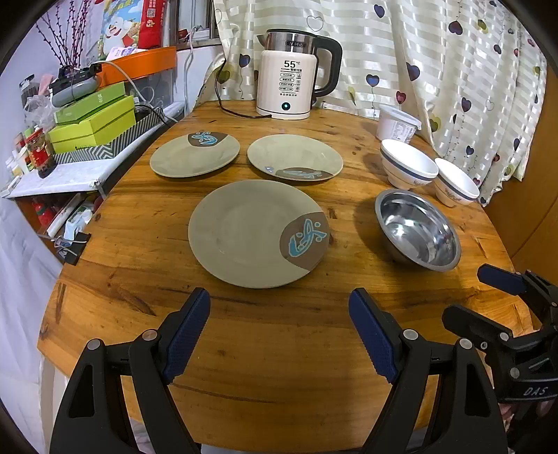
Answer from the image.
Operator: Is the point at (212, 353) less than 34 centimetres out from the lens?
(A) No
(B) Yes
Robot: B
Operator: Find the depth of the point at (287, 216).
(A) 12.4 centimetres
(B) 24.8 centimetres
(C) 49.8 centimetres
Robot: B
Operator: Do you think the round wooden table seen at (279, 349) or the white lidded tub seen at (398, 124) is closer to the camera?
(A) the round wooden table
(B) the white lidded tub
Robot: A
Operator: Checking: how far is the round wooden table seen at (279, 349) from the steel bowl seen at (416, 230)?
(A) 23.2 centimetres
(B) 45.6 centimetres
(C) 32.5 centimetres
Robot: A
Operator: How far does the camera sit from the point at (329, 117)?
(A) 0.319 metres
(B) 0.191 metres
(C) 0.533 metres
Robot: C
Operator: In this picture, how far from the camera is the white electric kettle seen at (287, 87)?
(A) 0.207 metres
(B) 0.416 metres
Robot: B
